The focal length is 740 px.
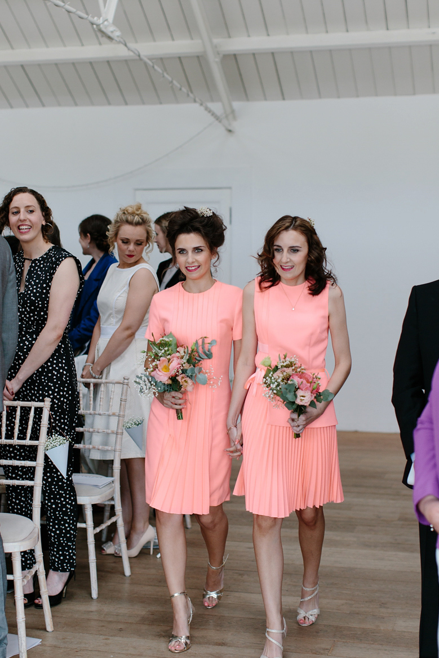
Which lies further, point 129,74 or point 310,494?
point 129,74

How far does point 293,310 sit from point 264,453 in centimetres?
60

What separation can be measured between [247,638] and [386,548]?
1415mm

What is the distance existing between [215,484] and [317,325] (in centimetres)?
79

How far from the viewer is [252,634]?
3.22m

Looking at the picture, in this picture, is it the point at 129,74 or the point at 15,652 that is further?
the point at 129,74

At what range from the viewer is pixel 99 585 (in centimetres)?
373

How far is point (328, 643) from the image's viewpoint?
313 cm

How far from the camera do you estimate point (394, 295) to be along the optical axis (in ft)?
25.7

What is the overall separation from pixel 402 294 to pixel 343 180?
4.39ft

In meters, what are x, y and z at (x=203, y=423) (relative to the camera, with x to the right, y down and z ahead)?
(-0.07, 0.39, 3.13)

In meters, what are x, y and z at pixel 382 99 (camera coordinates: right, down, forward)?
(1.68, -2.37, 7.69)

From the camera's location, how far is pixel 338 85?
768 centimetres

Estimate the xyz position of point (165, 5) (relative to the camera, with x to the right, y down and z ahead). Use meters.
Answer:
(-0.52, -3.12, 7.10)

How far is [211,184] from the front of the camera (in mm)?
8090

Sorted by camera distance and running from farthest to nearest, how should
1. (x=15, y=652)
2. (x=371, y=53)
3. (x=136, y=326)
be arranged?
(x=371, y=53) > (x=136, y=326) > (x=15, y=652)

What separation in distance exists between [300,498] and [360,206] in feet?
17.2

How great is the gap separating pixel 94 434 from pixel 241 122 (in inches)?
192

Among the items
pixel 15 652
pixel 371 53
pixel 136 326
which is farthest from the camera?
pixel 371 53

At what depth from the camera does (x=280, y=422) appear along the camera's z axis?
300 centimetres

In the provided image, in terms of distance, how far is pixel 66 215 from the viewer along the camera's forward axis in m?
8.43

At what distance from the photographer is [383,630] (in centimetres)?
325
